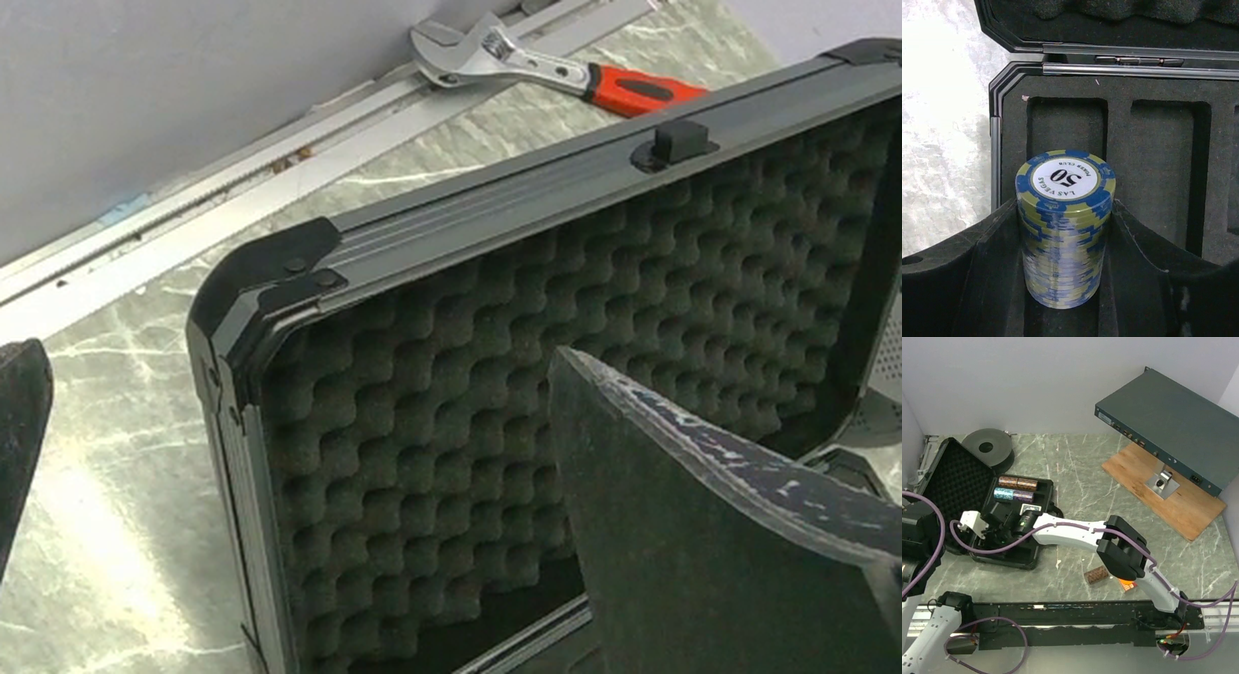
The distance from the camera to the lid at [610, 319] is 345 mm.
Horizontally, the lid at [610, 319] is offset from the gripper to the right.
